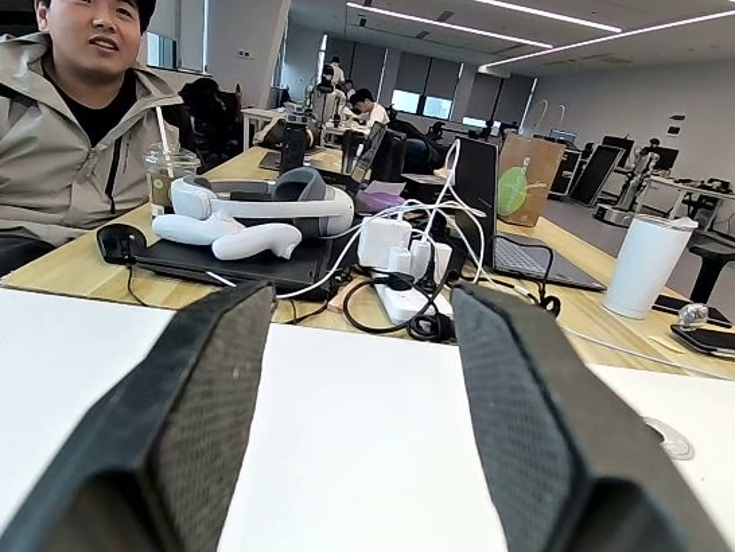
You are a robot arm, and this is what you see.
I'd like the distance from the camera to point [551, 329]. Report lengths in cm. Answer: 7.1
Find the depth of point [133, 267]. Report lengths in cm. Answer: 59.0
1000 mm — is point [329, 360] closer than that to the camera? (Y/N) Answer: Y
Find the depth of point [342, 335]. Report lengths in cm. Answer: 50.7
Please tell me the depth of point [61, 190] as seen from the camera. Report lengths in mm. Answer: 826
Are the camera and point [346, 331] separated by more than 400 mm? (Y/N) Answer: Y
